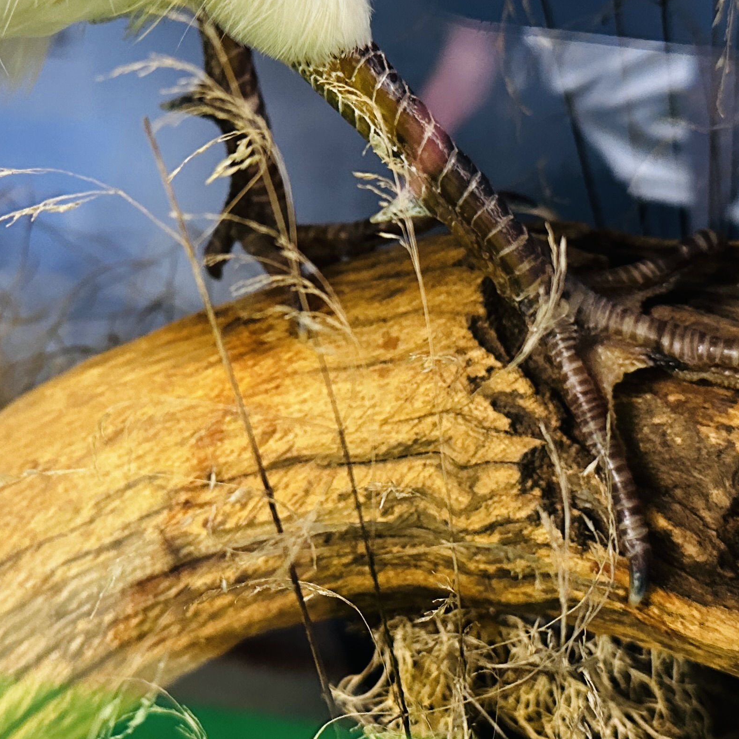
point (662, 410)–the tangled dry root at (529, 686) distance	0.053m
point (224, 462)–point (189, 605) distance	0.024m
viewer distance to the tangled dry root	0.194m
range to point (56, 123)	0.205m
